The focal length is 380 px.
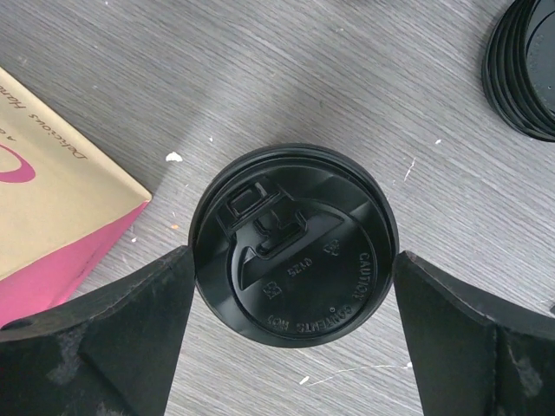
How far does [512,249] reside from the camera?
25.0 centimetres

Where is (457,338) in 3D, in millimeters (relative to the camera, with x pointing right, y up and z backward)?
(43, -31, -86)

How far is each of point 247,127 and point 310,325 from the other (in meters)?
0.137

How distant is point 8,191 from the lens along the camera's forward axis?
0.163m

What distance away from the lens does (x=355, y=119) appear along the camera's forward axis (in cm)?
23.8

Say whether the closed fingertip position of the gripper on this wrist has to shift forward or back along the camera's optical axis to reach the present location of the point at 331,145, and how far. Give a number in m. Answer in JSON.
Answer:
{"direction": "forward", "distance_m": 0.092}

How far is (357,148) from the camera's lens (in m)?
0.241

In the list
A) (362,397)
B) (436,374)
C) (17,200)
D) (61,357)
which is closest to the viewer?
(61,357)

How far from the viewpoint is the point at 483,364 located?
0.074 metres

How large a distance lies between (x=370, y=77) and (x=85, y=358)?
0.705ft

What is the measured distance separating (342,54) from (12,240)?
7.69 inches

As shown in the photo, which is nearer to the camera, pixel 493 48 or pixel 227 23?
pixel 493 48

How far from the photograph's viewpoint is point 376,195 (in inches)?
5.75

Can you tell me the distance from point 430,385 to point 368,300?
0.155ft

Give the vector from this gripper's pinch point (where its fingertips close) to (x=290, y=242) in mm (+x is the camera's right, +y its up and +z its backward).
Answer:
(-1, 7, 2)

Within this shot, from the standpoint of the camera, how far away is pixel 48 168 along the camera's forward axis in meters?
0.196

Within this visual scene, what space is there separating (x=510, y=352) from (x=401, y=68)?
204 mm

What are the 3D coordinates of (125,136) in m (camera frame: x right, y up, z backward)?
(-0.097, 0.046, -0.246)

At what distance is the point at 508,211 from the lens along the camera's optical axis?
0.804ft

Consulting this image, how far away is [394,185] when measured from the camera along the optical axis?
0.245m

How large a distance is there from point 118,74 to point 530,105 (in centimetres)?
23.8

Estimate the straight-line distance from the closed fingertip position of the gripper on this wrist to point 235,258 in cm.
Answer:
2.3

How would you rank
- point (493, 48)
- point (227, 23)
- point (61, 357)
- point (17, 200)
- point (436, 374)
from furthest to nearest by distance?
point (227, 23)
point (493, 48)
point (17, 200)
point (436, 374)
point (61, 357)

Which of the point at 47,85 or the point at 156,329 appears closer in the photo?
the point at 156,329

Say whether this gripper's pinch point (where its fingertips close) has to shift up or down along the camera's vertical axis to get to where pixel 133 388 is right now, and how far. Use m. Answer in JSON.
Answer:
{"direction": "down", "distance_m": 0.026}

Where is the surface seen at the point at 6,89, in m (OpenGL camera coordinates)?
(-0.160, 0.070, -0.231)

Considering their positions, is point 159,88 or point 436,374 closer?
point 436,374
